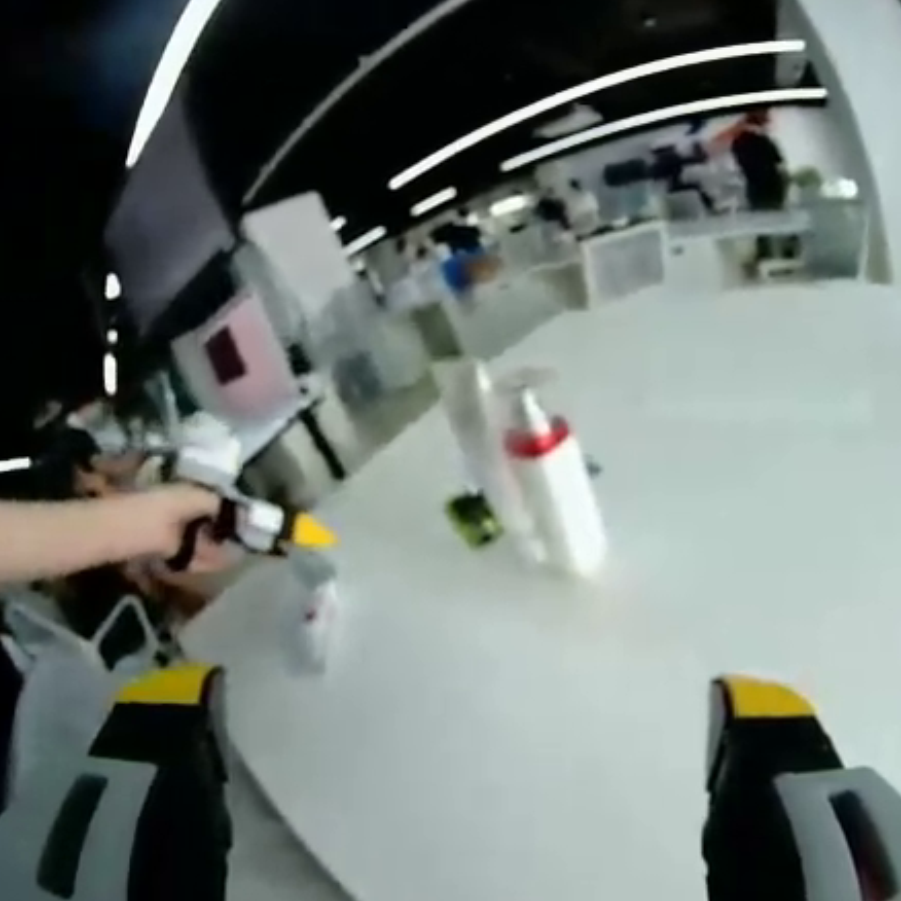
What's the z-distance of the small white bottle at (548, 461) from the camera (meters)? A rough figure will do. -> That's 0.28 meters.
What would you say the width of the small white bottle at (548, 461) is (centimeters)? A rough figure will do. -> Just about 5 centimeters.
